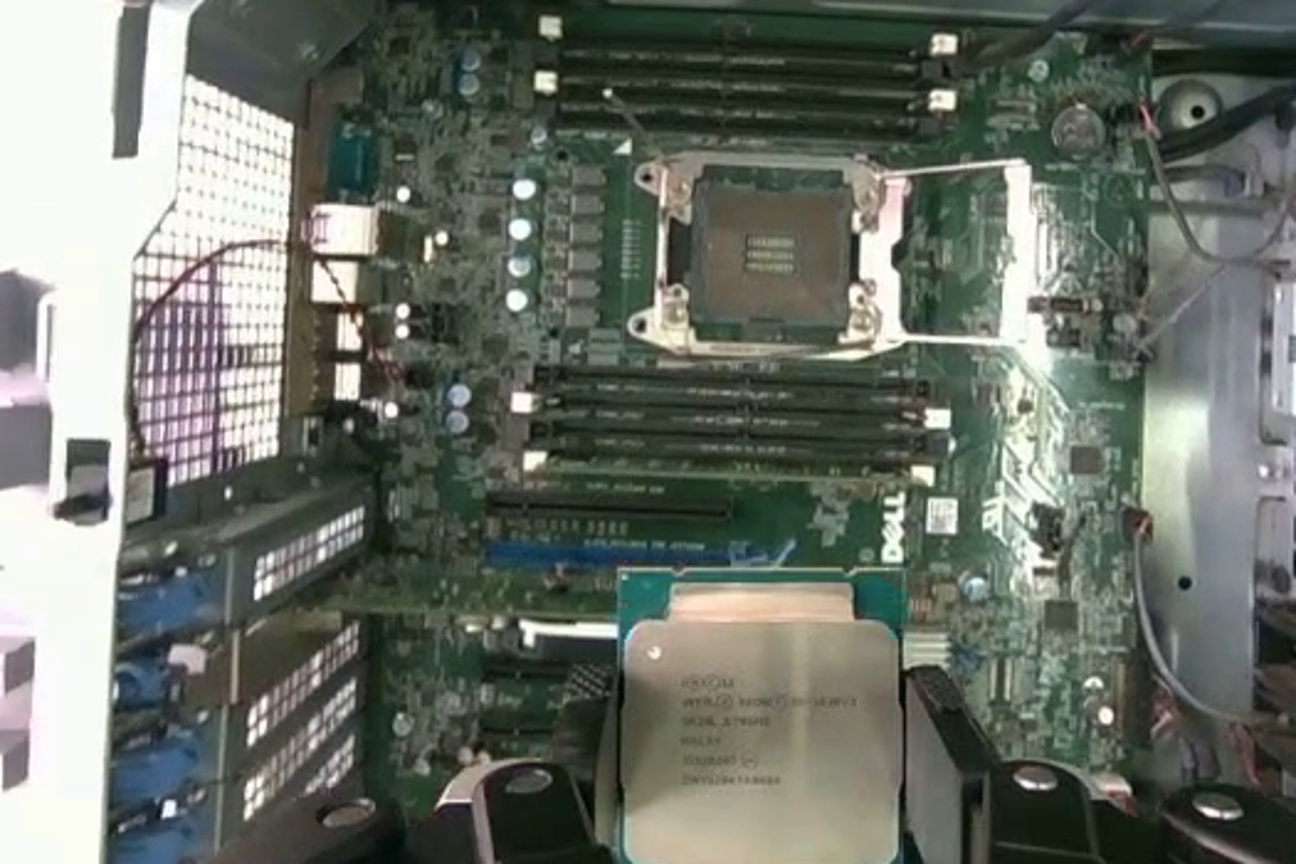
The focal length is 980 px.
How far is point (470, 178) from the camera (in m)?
0.366
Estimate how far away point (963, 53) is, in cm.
35.8
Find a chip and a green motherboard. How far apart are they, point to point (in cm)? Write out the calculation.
Chip: pixel (771, 248), depth: about 36.5 cm
Green motherboard: pixel (667, 356), depth: about 36.4 cm
Difference in the image plane: about 5.6 cm
Depth difference = 36.5 - 36.4 = 0.1 cm
Straight-line distance = sqrt(difference in the image plane^2 + depth difference^2) = sqrt(5.6^2 + 0.1^2) = 5.6 cm
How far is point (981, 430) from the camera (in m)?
0.367
